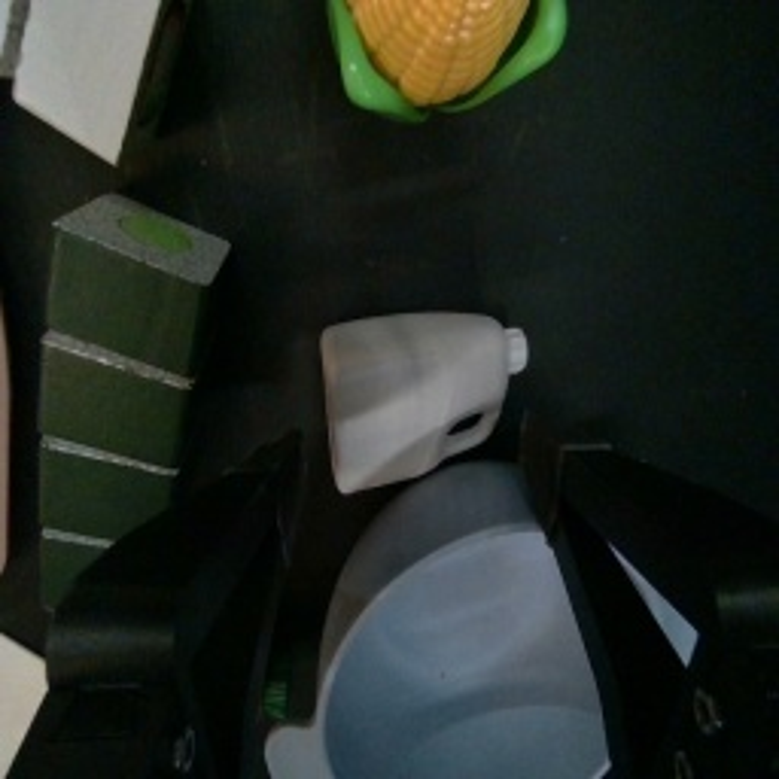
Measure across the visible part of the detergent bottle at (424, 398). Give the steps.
Actual span ~ 6.1 cm
Edges: (328, 408), (507, 391)
Span in pixels = sqrt((507 - 328)**2 + (408 - 391)**2) = 180 px
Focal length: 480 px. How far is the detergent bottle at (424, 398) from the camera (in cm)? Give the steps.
Distance = focal length * actual span / span in pixels = 480 * 6.1 / 180 = 16.3 cm
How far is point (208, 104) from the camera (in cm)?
13.9
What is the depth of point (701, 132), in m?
0.164
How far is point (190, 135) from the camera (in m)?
0.141
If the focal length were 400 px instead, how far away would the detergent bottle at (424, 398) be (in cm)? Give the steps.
Distance = focal length * actual span / span in pixels = 400 * 6.1 / 180 = 13.6 cm
